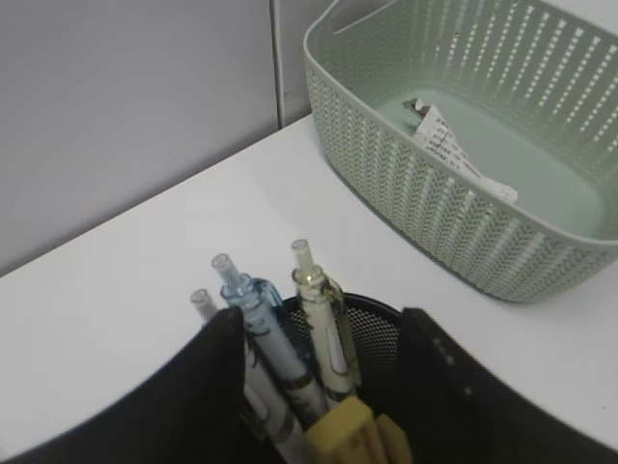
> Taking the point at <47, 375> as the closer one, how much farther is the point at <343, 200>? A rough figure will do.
7 centimeters.
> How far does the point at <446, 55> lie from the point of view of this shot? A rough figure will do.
36 centimeters.
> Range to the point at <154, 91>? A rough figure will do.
27 centimeters.
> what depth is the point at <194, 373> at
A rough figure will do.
9 centimeters.
